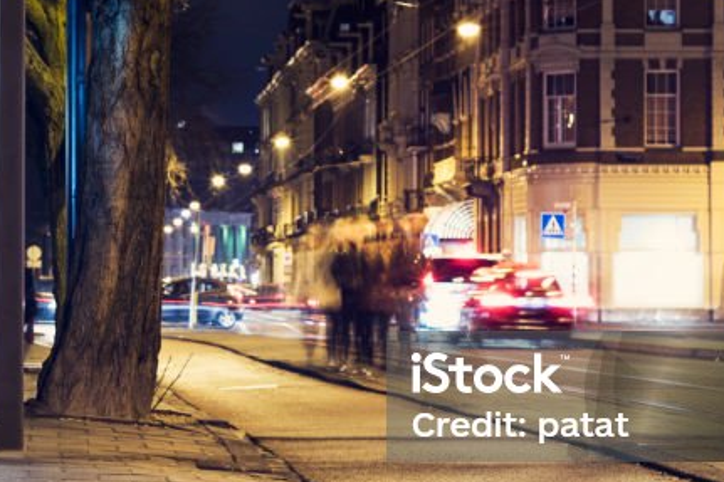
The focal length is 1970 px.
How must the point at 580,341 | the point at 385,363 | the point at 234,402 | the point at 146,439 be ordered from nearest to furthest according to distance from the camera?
the point at 146,439 < the point at 234,402 < the point at 385,363 < the point at 580,341

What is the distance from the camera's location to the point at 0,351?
844cm

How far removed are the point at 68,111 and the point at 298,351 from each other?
1388cm

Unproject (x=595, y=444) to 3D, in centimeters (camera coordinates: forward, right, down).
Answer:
(1583, 185, 161)

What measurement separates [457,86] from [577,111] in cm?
1425

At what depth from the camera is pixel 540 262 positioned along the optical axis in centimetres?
6329

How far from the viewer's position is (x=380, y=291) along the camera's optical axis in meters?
27.3

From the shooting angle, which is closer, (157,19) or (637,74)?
(157,19)

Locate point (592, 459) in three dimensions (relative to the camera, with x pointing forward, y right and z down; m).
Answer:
(14.50, 1.67, 1.59)

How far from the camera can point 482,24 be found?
71.3 metres

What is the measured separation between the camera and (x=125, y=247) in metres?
15.3

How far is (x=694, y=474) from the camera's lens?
13.1 m

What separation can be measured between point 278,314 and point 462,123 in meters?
11.0

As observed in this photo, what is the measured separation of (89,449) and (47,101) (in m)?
12.8

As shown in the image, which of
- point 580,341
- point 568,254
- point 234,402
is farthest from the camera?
point 568,254

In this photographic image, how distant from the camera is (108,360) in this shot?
1544 centimetres

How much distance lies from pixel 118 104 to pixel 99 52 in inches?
18.0

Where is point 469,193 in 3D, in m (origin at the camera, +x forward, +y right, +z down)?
(73.09, 3.96, -1.74)

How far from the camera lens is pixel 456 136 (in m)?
76.6

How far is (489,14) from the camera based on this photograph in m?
70.2

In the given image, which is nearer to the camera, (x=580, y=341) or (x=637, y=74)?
(x=580, y=341)

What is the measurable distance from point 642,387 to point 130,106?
366 inches

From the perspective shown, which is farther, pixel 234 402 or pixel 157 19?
pixel 234 402
